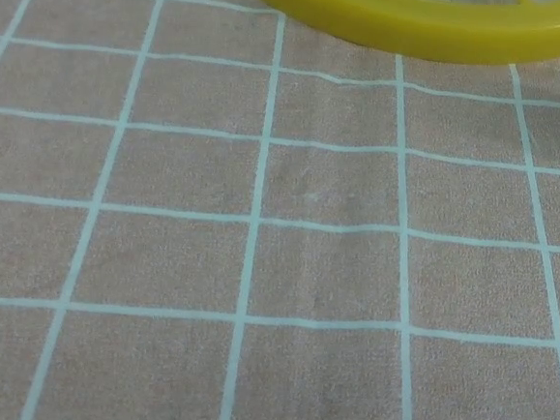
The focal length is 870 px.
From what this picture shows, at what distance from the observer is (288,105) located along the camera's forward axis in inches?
13.85

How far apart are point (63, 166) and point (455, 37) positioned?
6.71 inches

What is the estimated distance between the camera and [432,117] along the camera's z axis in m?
0.353

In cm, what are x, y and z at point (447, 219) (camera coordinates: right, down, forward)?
(6.0, 0.3, 31.0)

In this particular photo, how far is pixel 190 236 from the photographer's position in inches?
11.68

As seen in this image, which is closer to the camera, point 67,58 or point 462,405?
point 462,405

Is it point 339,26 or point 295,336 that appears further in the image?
point 339,26

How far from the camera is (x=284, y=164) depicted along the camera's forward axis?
326 mm

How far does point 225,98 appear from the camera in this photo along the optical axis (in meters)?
0.352

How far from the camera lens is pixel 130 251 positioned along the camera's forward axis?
0.291 m

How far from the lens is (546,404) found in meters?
0.255

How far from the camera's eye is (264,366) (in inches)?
10.25

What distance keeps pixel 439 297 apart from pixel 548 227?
58mm

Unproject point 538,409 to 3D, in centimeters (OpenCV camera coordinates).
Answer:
(7.7, 6.0, 25.3)

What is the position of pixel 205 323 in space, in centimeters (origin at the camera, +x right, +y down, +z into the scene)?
(-2.2, 3.5, 27.1)

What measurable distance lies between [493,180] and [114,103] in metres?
0.147

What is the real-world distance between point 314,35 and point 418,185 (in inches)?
3.97

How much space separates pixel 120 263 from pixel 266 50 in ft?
0.432

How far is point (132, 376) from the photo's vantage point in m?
0.255

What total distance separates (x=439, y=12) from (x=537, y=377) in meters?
0.181

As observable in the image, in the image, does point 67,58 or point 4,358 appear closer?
point 4,358
